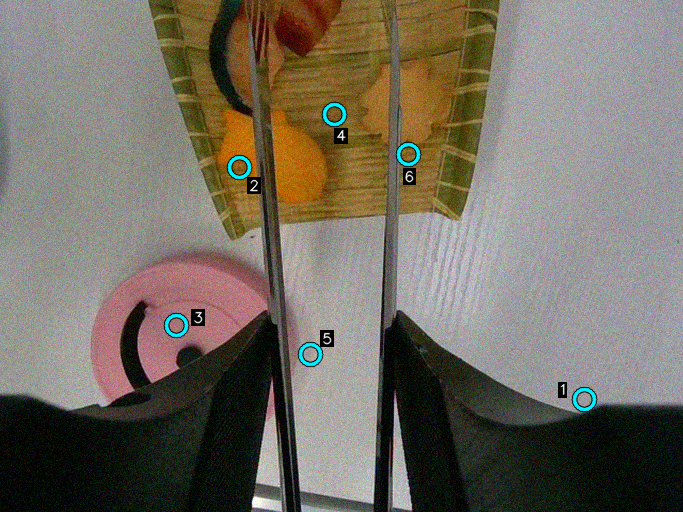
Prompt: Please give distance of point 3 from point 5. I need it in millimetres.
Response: 85 mm.

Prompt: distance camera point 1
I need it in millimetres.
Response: 274 mm.

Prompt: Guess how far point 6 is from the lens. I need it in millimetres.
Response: 219 mm.

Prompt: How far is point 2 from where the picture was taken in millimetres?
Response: 219 mm.

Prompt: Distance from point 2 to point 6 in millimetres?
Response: 89 mm.

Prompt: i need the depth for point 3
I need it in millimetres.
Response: 251 mm.

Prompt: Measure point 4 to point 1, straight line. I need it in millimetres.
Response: 243 mm.

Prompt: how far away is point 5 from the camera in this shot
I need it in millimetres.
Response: 270 mm.

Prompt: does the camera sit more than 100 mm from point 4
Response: Yep.

